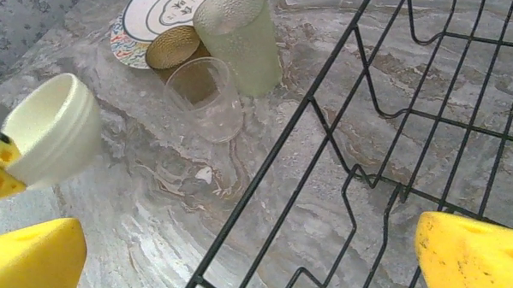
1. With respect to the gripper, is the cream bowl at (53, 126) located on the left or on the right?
Left
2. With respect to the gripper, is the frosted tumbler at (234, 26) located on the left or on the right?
Left
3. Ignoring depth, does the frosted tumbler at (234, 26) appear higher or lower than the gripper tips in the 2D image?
Higher
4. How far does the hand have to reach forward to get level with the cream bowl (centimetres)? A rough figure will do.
Approximately 16 centimeters
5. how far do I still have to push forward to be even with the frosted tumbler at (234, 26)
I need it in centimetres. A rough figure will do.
Approximately 26 centimeters
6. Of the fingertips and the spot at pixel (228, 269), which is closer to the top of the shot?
The fingertips
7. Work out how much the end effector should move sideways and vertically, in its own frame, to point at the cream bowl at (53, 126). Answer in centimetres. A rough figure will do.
Left by 15 centimeters / down by 6 centimeters
